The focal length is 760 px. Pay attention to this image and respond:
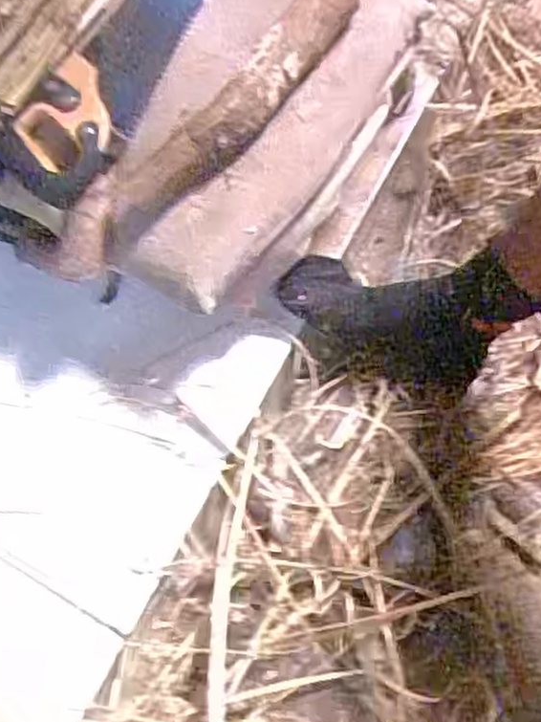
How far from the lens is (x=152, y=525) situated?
29.84 inches

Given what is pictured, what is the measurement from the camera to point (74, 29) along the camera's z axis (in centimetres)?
76.9

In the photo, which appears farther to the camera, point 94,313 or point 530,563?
point 94,313

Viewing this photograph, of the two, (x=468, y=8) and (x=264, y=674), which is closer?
(x=264, y=674)

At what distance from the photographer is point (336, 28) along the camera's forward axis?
709mm

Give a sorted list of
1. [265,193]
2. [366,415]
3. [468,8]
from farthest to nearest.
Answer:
1. [468,8]
2. [366,415]
3. [265,193]

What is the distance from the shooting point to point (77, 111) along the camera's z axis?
71.4 cm

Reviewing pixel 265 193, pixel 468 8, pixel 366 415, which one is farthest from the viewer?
pixel 468 8

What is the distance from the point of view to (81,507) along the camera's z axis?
2.533 ft

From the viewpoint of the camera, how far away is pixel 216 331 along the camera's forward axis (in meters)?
0.81

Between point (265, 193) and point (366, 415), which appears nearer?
point (265, 193)

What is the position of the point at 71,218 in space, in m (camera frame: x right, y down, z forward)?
(-0.191, -0.137, 0.724)

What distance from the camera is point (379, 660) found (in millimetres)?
733

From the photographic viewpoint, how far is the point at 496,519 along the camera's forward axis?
76.8 centimetres

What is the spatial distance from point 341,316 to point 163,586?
0.33 m

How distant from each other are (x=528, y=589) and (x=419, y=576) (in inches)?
4.21

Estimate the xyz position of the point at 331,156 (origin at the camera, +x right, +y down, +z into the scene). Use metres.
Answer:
(0.060, -0.203, 0.746)

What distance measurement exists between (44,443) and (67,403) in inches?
1.85

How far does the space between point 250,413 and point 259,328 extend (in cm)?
9.1

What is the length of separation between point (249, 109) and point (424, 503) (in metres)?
0.42

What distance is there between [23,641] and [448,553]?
1.386 ft

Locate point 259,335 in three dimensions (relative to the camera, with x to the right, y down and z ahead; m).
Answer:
(-0.012, -0.028, 0.813)

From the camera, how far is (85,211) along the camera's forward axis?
0.72 metres
